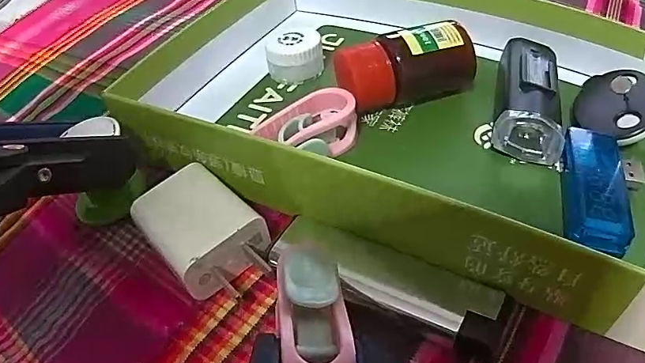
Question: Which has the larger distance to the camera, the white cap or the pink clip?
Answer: The white cap.

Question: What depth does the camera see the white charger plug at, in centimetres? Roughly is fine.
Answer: Approximately 15 centimeters.

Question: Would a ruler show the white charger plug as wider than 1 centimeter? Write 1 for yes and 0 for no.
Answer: 1

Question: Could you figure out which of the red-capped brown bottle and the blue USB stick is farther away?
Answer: The red-capped brown bottle.

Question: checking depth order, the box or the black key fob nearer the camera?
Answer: The box.

